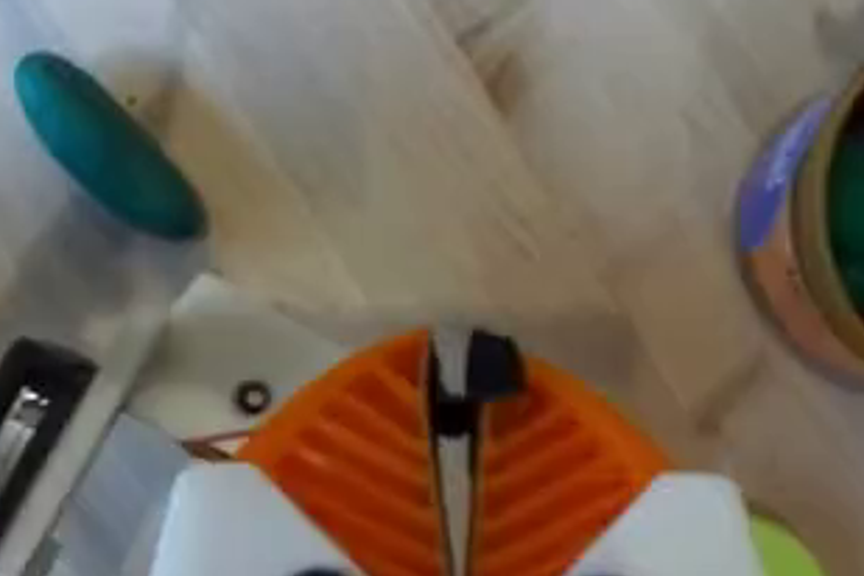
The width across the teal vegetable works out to 3.5 cm.
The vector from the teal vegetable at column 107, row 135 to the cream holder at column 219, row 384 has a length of 19.0 cm.
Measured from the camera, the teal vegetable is 40.0 cm away.
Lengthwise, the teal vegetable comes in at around 9.4 cm.
